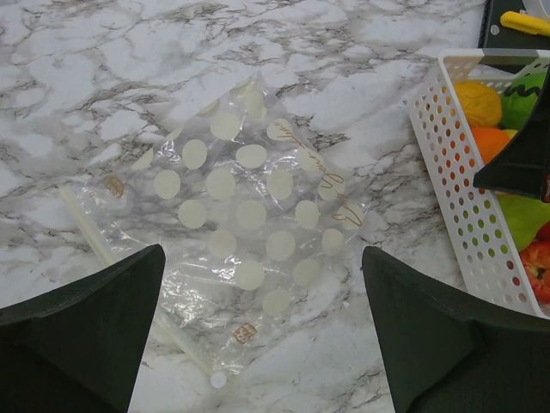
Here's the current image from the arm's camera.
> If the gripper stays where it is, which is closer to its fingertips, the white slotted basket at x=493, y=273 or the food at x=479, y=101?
the white slotted basket
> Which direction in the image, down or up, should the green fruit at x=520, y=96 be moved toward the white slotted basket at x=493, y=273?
down
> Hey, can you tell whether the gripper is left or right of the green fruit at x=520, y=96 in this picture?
left
